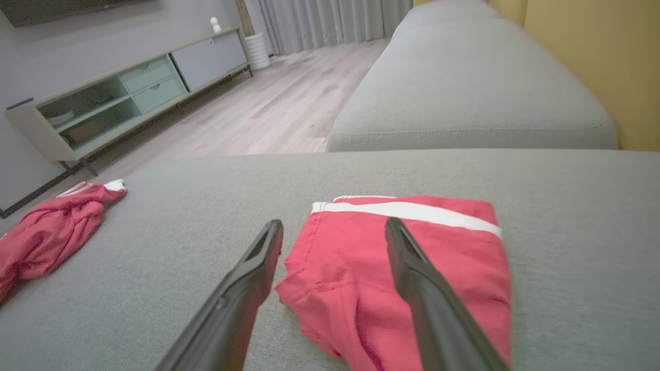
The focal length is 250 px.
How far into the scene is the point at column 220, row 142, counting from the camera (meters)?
I'd estimate 1.578 meters.
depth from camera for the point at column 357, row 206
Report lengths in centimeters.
It's about 23.5 centimeters away.
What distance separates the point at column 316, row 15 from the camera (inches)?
It's roughly 124.8 inches from the lens.
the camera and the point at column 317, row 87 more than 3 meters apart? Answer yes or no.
no
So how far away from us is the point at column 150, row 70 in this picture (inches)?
It's about 72.6 inches away.
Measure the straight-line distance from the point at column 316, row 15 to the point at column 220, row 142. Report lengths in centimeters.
I'd say 262.5 centimeters.
